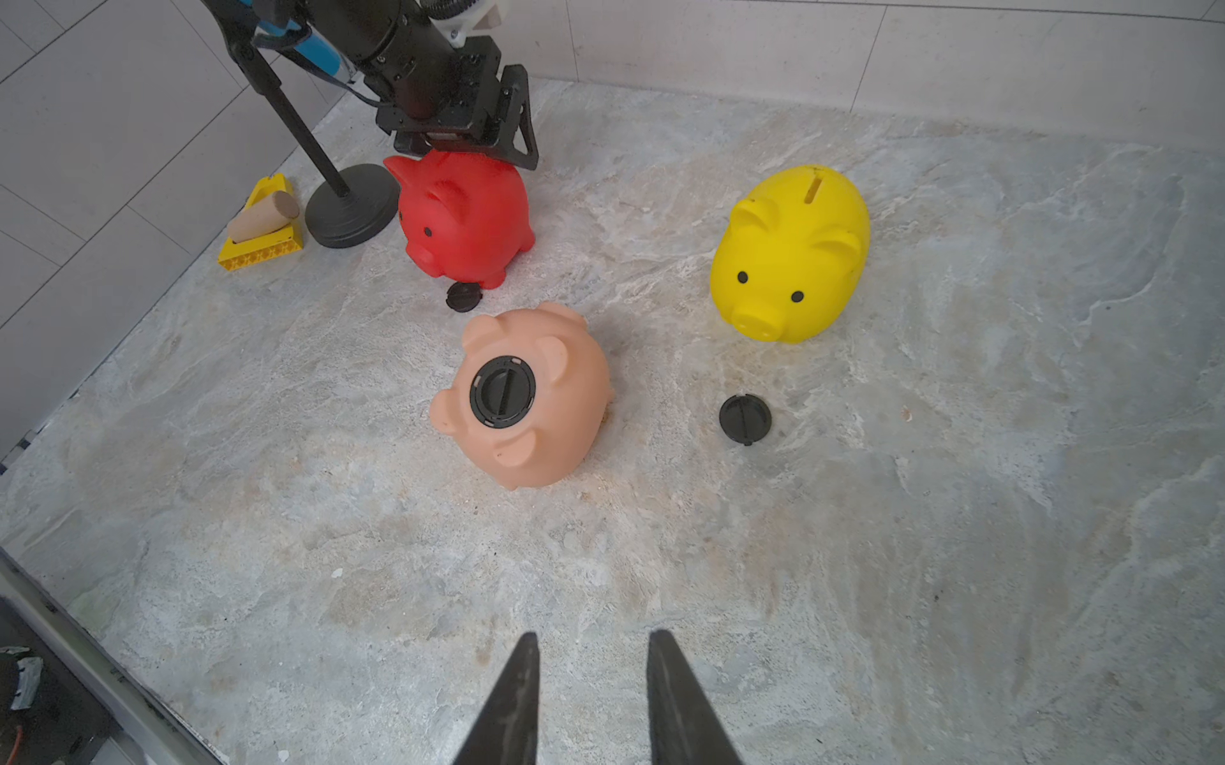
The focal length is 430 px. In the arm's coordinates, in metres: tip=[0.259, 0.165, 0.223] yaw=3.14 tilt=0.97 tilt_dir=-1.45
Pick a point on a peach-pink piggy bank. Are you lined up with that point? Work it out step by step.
Peach-pink piggy bank: at (520, 410)
Where the gripper would land if it went straight down: (650, 652)
Gap right in the image ≈ -0.066 m
Gap up in the image ≈ 0.121 m
Image right, in the arm's axes = (cos(yaw), sin(yaw)) = (cos(3.14), sin(3.14)) = (-1.000, 0.002)
Image up, in the arm's axes = (-sin(yaw), cos(yaw)) = (-0.002, -1.000)
Move = gap right * image right + gap up * image up = -0.066 * (-1.000, 0.002) + 0.121 * (-0.002, -1.000) = (0.066, -0.121) m
Goal = tip + move = (0.259, 0.165) + (0.066, -0.121) = (0.325, 0.044) m
Length of the move = sqrt(0.066^2 + (-0.121)^2) = 0.138 m
Lined up (within 0.02 m)? 0.138 >= 0.02, so no
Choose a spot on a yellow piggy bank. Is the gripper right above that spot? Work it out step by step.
Yellow piggy bank: at (793, 248)
Where the gripper would land if it went straight down: (650, 652)
Gap right in the image ≈ 0.108 m
Gap up in the image ≈ 0.210 m
Image right, in the arm's axes = (cos(yaw), sin(yaw)) = (cos(3.14), sin(3.14)) = (-1.000, 0.002)
Image up, in the arm's axes = (-sin(yaw), cos(yaw)) = (-0.002, -1.000)
Move = gap right * image right + gap up * image up = 0.108 * (-1.000, 0.002) + 0.210 * (-0.002, -1.000) = (-0.108, -0.210) m
Goal = tip + move = (0.259, 0.165) + (-0.108, -0.210) = (0.151, -0.045) m
Length of the move = sqrt((-0.108)^2 + (-0.210)^2) = 0.236 m
Lined up (within 0.02 m)? 0.236 >= 0.02, so no
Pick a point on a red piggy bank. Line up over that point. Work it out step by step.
Red piggy bank: at (461, 192)
Where the gripper would land if it went straight down: (650, 652)
Gap right in the image ≈ -0.135 m
Gap up in the image ≈ 0.315 m
Image right, in the arm's axes = (cos(yaw), sin(yaw)) = (cos(3.14), sin(3.14)) = (-1.000, 0.002)
Image up, in the arm's axes = (-sin(yaw), cos(yaw)) = (-0.002, -1.000)
Move = gap right * image right + gap up * image up = -0.135 * (-1.000, 0.002) + 0.315 * (-0.002, -1.000) = (0.134, -0.315) m
Goal = tip + move = (0.259, 0.165) + (0.134, -0.315) = (0.393, -0.150) m
Length of the move = sqrt(0.134^2 + (-0.315)^2) = 0.342 m
Lined up before the move (within 0.02 m)? 0.342 >= 0.02, so no
